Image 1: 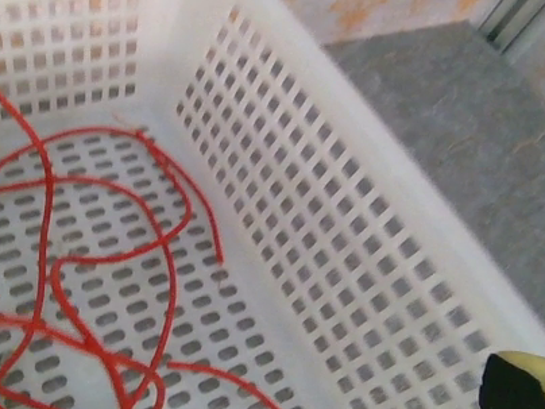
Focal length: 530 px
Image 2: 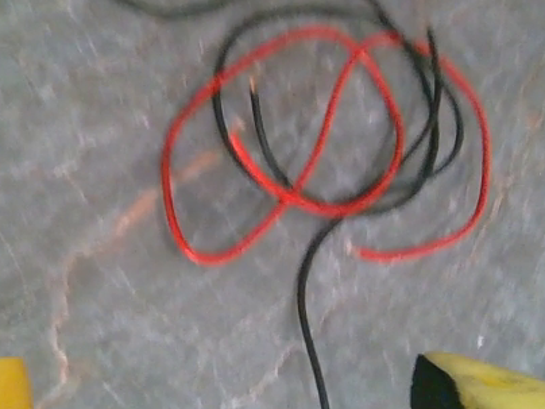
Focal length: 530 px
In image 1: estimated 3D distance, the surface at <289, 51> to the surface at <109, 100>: 11.9 cm
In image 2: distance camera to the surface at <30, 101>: 19.0 cm
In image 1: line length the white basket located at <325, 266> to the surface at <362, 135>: 6.4 cm
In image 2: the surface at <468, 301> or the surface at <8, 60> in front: the surface at <8, 60>
